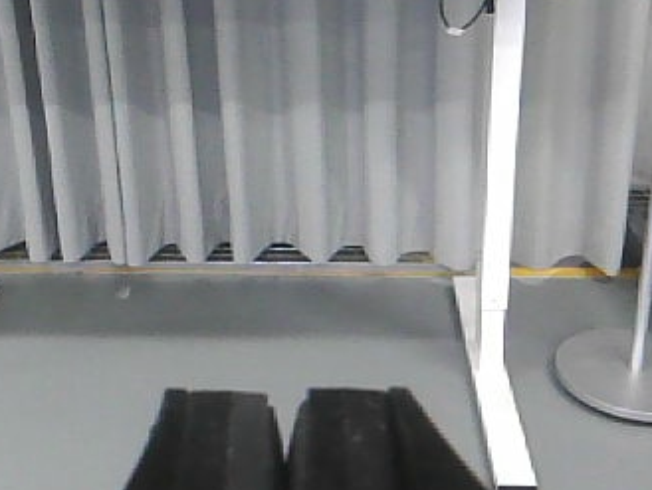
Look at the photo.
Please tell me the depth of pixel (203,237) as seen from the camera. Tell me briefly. 7.1 feet.
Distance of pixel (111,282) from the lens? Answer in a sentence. Its depth is about 7.1 feet.
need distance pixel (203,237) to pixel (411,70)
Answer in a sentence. They're about 1.9 feet apart.
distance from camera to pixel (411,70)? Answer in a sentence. The camera is 6.6 feet from pixel (411,70).
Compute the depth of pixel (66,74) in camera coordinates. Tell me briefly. Around 6.6 feet.
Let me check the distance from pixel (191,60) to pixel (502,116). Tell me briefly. About 2.4 feet, straight-line.
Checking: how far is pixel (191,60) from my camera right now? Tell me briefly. Roughly 6.6 feet from the viewpoint.
